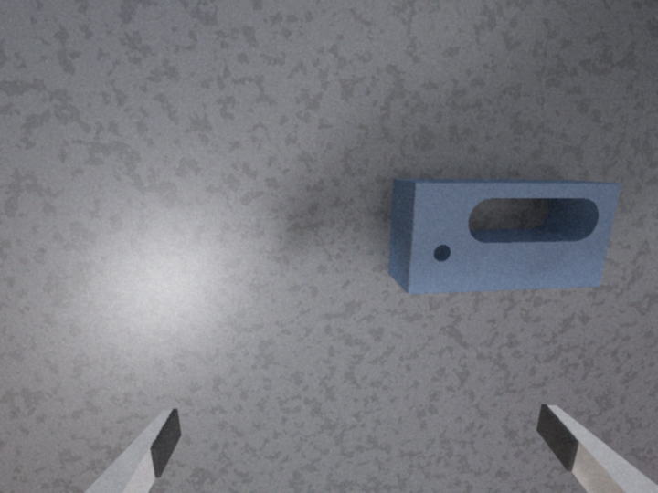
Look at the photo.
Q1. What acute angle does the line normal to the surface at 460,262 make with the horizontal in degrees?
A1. 90

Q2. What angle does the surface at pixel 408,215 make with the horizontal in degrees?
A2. 90

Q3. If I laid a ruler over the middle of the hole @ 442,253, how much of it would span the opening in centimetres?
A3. 0.8

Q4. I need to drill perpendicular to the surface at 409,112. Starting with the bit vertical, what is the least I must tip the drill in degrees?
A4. 0

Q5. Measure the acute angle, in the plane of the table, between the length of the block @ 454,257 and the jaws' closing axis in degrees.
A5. 1

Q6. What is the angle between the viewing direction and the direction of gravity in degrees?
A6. 16

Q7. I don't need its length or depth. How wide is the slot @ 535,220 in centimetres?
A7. 2.0

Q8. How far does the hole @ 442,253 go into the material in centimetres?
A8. 0.8

